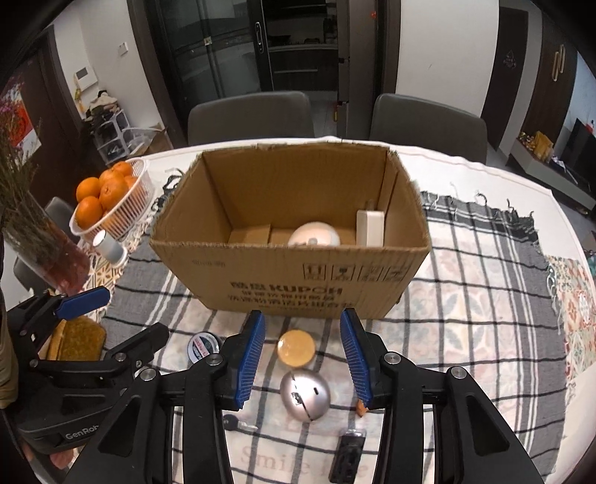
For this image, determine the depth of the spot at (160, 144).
1.323 m.
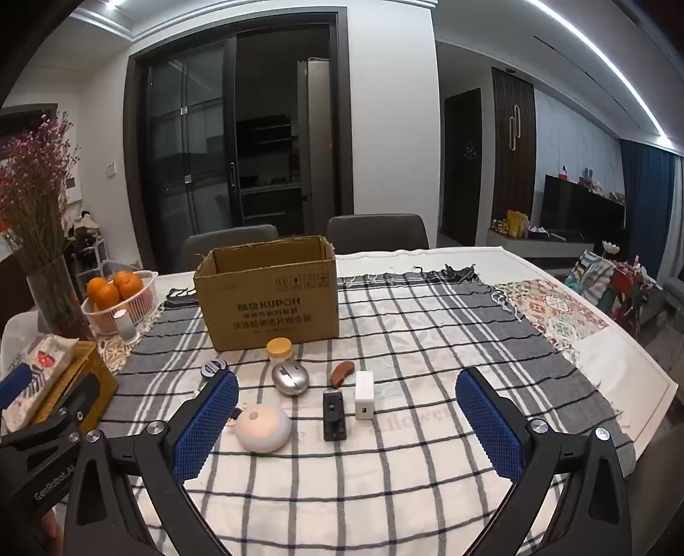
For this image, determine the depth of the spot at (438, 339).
0.454 m.
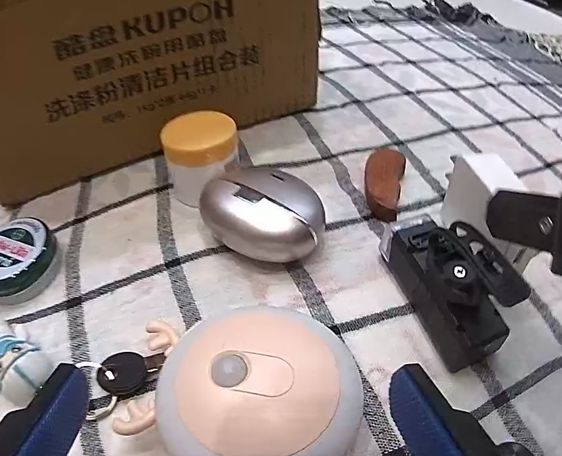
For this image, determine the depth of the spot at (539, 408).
0.139 m.
